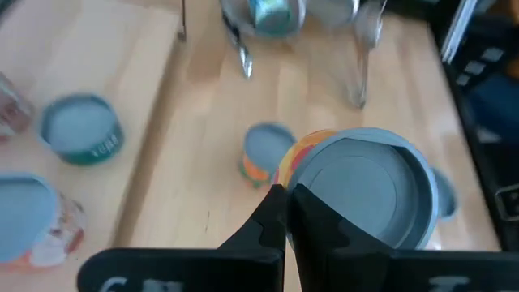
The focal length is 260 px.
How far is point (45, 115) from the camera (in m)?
0.23
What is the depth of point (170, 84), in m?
0.38
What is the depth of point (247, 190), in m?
0.33
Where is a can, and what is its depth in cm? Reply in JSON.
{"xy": [42, 217], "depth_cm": 18.0}
